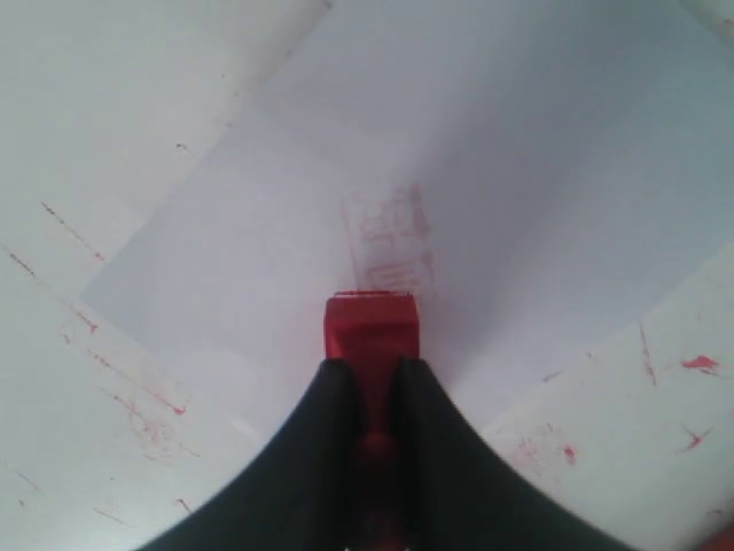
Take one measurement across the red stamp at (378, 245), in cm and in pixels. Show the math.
Physical size ~ 2.2 cm
Endpoints: (350, 249), (427, 239)
Apparent size = sqrt((427 - 350)**2 + (249 - 239)**2) = 78 px
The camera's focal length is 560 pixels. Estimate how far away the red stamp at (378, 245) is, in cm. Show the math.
Depth = focal length * physical size / apparent size = 560 * 2.2 / 78 = 15.8 cm
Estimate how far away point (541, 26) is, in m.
0.135
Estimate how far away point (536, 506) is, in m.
0.068
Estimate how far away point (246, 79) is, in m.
0.152
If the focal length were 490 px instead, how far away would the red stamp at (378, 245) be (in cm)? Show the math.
Depth = focal length * physical size / apparent size = 490 * 2.2 / 78 = 13.8 cm
